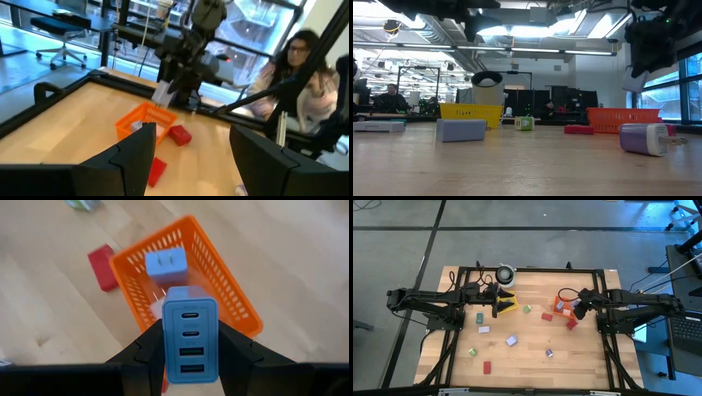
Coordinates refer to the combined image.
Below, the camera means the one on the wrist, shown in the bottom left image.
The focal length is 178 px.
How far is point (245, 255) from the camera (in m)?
0.245
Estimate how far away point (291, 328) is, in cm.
22.0
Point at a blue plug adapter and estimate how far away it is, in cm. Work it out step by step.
Position in the image: (165, 264)
Edges: (146, 268), (186, 264)
Apparent span = √((186 − 146)² + (268 − 264)²) = 40 px
Actual span ≈ 4.5 cm
Depth = focal length × actual span ÷ apparent span = 178 × 4.5 ÷ 40 = 20.0 cm
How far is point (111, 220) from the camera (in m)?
0.282
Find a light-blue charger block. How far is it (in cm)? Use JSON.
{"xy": [190, 317], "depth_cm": 8.5}
